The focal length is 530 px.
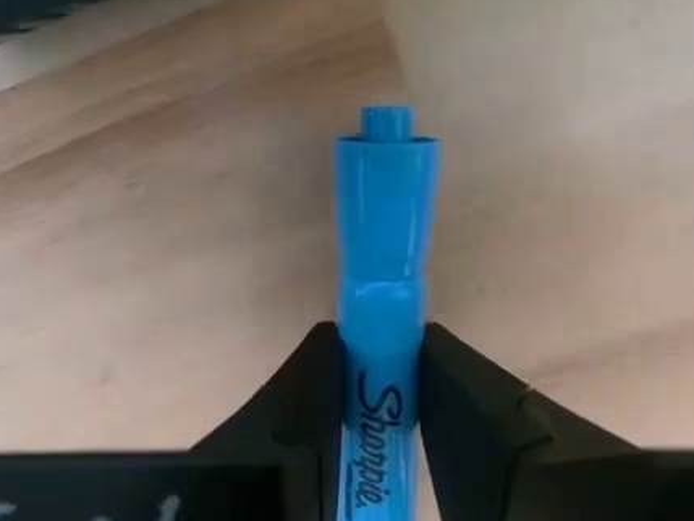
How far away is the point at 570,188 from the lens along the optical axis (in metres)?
0.112

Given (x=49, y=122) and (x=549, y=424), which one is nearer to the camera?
(x=549, y=424)

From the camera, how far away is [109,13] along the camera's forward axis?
98mm

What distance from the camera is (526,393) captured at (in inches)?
2.89

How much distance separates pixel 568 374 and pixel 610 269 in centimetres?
2.7

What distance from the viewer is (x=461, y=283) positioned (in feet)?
0.386

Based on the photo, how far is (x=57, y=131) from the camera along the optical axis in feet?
0.345

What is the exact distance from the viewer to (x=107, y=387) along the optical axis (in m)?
0.123

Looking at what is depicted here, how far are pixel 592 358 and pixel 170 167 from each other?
10.5 cm

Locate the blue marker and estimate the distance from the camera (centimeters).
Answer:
(382, 230), 8.8 centimeters

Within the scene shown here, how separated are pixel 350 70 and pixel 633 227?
2.74 inches

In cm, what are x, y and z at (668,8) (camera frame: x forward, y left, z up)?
(10.1, -6.2, 4.8)

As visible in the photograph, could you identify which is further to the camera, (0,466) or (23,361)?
(23,361)

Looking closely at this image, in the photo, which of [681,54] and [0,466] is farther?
[681,54]

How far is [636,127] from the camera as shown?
0.108 m

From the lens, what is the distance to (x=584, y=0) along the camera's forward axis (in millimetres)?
101

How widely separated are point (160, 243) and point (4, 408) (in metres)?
0.060

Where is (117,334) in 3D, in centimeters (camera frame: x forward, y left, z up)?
(11.9, 5.3, -1.7)
